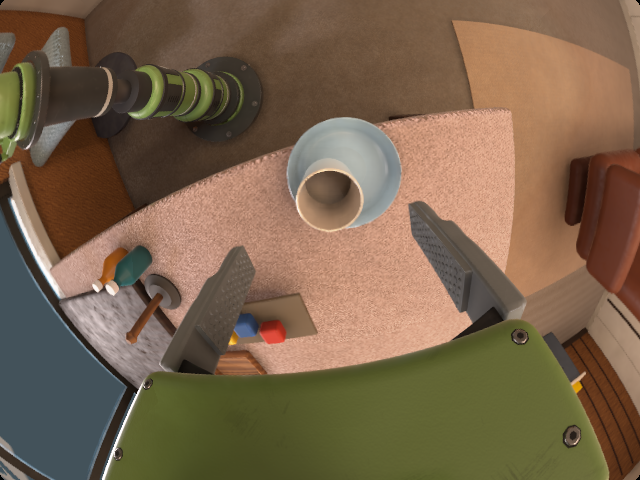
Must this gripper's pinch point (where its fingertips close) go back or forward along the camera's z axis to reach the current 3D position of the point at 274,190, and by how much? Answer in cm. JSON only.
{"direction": "forward", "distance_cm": 25.9}

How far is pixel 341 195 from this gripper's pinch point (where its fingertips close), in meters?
0.216

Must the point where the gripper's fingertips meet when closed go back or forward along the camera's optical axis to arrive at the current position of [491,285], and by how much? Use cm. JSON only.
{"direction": "back", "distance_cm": 8.5}

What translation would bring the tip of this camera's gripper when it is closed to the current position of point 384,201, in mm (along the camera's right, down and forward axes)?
(99, -62, 225)

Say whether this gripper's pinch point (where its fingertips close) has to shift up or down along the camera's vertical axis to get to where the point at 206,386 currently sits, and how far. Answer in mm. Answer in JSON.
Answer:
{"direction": "down", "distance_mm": 35}

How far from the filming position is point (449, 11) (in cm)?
67.0

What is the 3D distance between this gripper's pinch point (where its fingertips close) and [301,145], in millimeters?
236

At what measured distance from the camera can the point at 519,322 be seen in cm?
3.7

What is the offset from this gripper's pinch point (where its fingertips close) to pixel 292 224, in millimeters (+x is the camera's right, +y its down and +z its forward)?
(-54, -28, 289)

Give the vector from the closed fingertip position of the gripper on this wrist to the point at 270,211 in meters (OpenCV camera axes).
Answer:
(-0.093, -0.052, 0.277)

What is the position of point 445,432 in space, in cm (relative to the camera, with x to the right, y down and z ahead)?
(2.0, 3.1, 2.6)

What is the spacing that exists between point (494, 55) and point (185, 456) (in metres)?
1.550

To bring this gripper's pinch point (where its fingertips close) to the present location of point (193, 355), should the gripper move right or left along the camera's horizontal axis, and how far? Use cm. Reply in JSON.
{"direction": "left", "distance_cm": 5.7}

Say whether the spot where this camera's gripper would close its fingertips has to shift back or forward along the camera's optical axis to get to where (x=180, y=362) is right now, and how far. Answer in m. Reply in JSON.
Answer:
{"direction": "back", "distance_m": 0.073}

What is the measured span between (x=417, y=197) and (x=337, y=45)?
0.900 metres

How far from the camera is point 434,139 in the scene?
0.355m

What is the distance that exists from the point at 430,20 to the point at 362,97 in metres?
0.579

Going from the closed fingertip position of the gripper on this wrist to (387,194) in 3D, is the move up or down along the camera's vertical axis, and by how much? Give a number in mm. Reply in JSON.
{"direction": "up", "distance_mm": 73}

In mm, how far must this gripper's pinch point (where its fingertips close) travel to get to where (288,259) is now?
334

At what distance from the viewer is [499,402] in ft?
0.084
